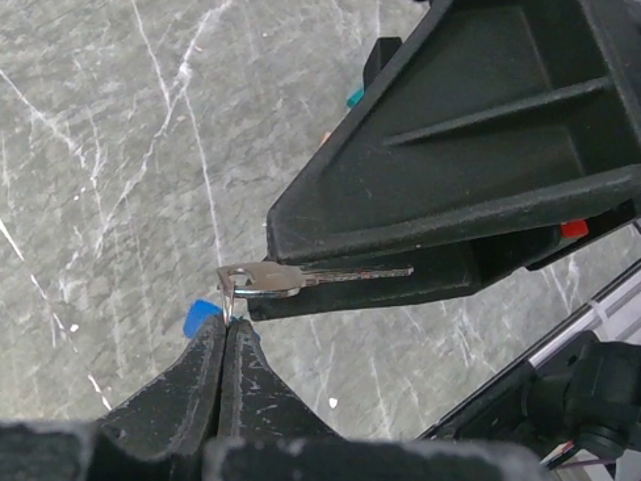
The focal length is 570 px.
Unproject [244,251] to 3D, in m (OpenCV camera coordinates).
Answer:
(-0.074, 0.011, 0.545)

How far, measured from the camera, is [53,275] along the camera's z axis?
481 mm

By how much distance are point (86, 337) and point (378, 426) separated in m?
0.282

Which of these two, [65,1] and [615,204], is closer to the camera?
[615,204]

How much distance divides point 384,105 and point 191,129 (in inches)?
18.06

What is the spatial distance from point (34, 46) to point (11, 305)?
26.0 centimetres

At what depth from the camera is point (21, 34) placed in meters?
0.537

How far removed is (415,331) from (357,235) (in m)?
0.465

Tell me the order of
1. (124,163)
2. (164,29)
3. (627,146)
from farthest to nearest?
(164,29), (124,163), (627,146)

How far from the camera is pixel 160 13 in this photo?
0.592 metres

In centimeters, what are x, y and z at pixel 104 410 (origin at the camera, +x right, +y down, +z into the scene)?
(-18.6, 14.6, 46.3)

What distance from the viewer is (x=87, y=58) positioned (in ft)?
1.810

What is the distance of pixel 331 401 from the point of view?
0.529m

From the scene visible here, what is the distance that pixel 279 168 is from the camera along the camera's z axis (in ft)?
1.911

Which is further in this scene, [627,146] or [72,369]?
[72,369]

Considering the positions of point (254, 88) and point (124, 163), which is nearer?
point (124, 163)

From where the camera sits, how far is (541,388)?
1.845 feet

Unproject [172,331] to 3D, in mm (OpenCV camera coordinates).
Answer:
(-135, 83, 501)

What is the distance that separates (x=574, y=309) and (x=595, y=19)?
0.566m

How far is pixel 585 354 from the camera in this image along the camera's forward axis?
1.670ft

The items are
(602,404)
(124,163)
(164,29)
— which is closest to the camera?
(602,404)

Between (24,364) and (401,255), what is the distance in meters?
0.401

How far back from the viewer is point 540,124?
5.50 inches
